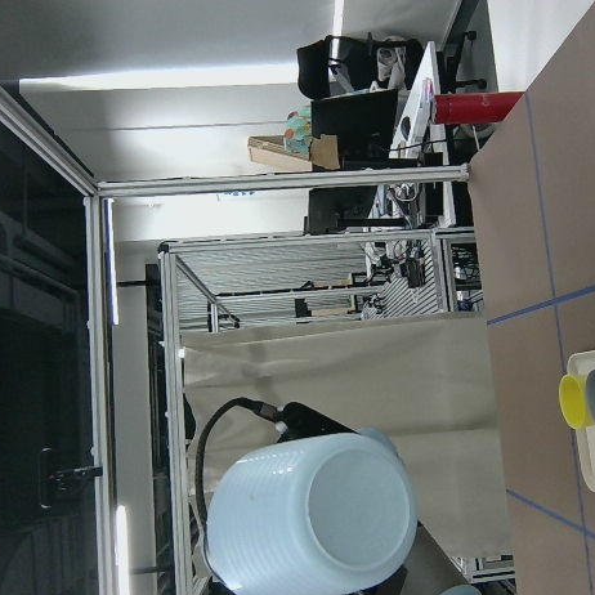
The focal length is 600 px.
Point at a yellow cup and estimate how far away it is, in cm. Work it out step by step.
Position in the image: (572, 385)
Edge pixels: (569, 375), (579, 427)
Size in pixels = sqrt((579 - 569)^2 + (427 - 375)^2) = 53 px
True size ≈ 7.3 cm
Distance = focal length * true size / size in pixels = 600 * 7.3 / 53 = 82.6 cm
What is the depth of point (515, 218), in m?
1.217
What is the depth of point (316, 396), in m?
1.971
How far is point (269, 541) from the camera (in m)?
0.268
